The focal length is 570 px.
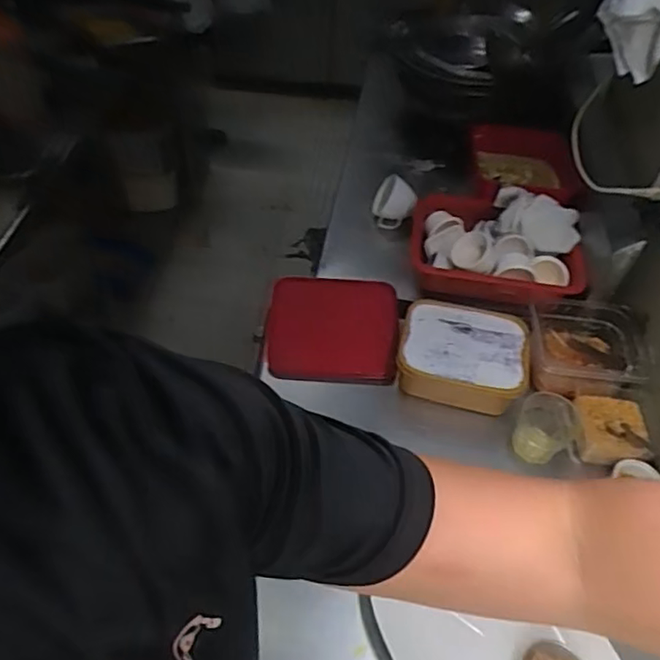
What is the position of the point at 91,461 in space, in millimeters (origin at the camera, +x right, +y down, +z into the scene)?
(-88, 49, 211)

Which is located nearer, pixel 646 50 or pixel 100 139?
pixel 646 50

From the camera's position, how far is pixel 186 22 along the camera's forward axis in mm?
1563

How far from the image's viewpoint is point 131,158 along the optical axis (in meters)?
1.722

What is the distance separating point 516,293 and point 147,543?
0.800 metres

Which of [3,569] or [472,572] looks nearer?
[3,569]

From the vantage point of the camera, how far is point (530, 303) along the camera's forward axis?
3.003 ft

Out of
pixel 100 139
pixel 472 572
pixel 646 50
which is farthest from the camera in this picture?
pixel 100 139

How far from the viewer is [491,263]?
0.919m

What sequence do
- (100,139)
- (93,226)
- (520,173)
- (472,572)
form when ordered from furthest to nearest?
1. (93,226)
2. (100,139)
3. (520,173)
4. (472,572)

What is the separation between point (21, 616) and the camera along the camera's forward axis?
0.188 m

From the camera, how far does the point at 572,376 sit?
2.766 ft

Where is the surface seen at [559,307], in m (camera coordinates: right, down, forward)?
(0.371, -0.036, 0.924)

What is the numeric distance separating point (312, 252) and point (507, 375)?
125.5 centimetres

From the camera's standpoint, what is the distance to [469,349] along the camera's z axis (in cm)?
86.5

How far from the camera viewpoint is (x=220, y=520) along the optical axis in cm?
23.0

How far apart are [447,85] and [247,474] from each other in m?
1.172

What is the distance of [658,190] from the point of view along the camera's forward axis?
811 millimetres

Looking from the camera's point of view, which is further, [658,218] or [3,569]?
[658,218]

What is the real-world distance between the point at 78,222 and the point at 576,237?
154.6 centimetres

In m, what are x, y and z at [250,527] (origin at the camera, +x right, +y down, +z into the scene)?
(-0.033, 0.083, 0.240)

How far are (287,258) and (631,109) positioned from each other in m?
1.340

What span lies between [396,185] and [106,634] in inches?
37.46
